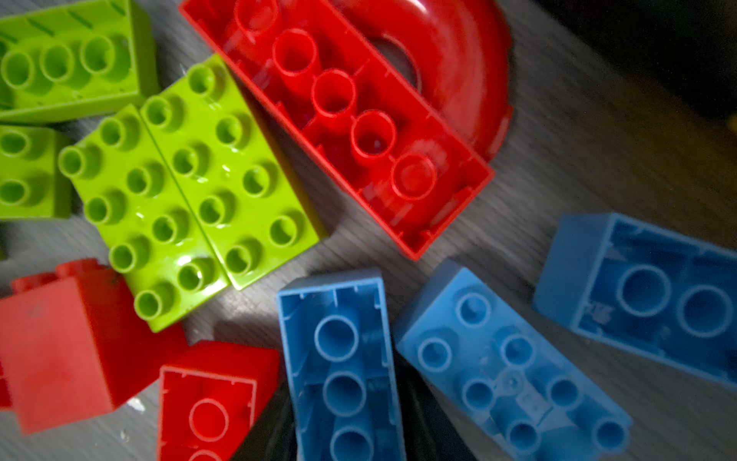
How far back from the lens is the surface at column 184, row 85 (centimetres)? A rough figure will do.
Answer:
I'd say 8 centimetres.
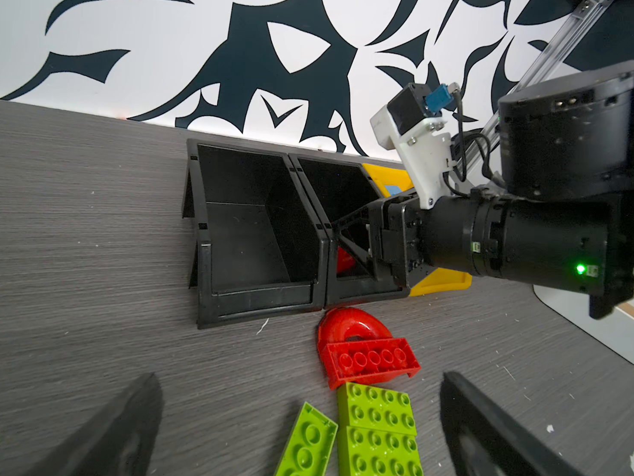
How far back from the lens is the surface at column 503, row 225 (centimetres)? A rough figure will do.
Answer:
I'd say 21 centimetres.
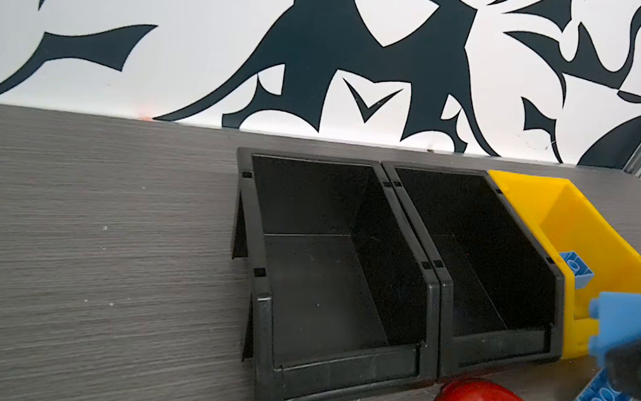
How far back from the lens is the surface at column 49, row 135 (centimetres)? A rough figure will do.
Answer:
I'd say 46 centimetres.
